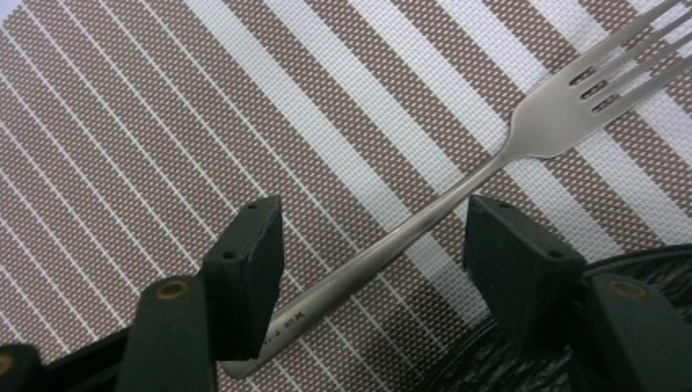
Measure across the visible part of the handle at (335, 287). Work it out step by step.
True size ≈ 12.4 cm
Opposite edges: (225, 371), (509, 156)
Size in pixels = sqrt((509 - 225)^2 + (371 - 156)^2) = 356 px
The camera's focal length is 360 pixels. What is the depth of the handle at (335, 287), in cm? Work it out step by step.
Distance from the camera = focal length * true size / size in pixels = 360 * 12.4 / 356 = 12.5 cm
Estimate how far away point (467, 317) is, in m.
0.125
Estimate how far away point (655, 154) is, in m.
0.119
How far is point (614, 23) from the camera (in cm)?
12.1
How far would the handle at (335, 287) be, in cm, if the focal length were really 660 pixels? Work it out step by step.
Distance from the camera = focal length * true size / size in pixels = 660 * 12.4 / 356 = 23.0 cm
